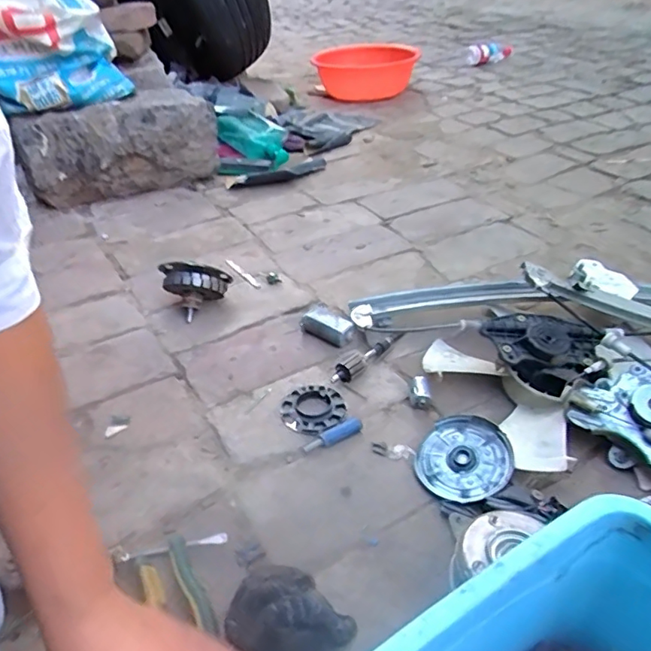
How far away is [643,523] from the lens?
0.328m

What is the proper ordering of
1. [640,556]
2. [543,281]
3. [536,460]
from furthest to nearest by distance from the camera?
[543,281] → [536,460] → [640,556]

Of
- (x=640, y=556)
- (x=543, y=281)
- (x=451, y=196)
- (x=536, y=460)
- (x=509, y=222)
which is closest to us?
(x=640, y=556)

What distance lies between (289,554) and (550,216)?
84.8 cm

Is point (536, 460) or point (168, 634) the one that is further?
point (536, 460)

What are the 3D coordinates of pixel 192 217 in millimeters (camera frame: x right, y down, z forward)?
(-276, -223, 1097)

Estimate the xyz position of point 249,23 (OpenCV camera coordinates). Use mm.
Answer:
(-233, -920, 1613)

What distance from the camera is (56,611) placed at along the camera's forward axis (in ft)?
1.043

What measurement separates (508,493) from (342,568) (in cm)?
17.3

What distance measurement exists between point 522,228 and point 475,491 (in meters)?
0.630

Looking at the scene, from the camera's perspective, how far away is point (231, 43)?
159.1 centimetres

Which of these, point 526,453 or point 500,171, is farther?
point 500,171

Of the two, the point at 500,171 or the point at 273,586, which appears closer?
the point at 273,586

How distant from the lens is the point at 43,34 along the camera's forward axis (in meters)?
0.980

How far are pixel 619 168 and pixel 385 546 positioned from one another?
1.025 m

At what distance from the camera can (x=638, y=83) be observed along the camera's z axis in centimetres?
161.6

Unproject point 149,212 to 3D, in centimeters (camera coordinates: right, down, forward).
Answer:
(-36.8, -23.7, 110.9)

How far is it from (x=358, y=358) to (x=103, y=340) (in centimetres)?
36.1

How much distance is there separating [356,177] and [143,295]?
631 millimetres

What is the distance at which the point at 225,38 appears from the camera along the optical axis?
1.562m

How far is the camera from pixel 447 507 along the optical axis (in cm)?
51.9

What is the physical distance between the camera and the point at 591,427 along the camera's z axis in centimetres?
54.8

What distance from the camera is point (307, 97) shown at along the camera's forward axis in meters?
1.877
